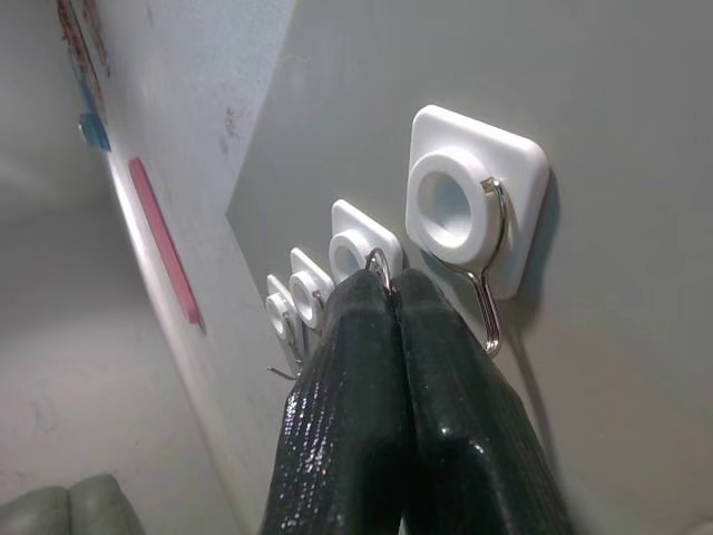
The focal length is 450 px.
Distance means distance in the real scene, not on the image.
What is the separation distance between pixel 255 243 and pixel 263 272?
21 mm

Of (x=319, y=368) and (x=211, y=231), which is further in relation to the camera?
(x=211, y=231)

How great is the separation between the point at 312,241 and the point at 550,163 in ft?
0.429

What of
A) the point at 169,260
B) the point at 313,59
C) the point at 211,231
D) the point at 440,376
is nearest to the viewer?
the point at 440,376

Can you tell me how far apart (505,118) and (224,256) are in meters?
0.327

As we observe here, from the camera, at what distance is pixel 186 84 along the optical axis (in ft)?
1.027

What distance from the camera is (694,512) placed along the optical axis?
0.086 meters

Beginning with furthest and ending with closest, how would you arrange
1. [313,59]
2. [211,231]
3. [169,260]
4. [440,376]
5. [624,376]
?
[169,260]
[211,231]
[313,59]
[624,376]
[440,376]

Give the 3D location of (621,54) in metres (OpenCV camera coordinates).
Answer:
(0.042, -0.032, 0.071)

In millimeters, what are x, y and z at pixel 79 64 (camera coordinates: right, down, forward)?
(-515, -369, 849)

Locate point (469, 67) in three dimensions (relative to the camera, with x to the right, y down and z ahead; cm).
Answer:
(2.5, -4.2, 9.8)

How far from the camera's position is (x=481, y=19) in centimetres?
9.1

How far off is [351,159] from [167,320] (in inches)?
39.67

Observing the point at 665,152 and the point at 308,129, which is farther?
the point at 308,129

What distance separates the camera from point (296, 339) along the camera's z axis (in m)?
0.267

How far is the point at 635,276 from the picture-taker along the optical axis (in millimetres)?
81

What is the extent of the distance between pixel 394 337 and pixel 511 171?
0.143 feet

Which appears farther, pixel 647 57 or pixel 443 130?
pixel 443 130

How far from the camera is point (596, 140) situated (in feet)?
0.259

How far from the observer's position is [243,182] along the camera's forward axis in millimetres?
269

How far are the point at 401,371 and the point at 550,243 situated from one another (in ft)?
0.159

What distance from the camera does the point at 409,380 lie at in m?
0.066

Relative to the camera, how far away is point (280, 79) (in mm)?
181
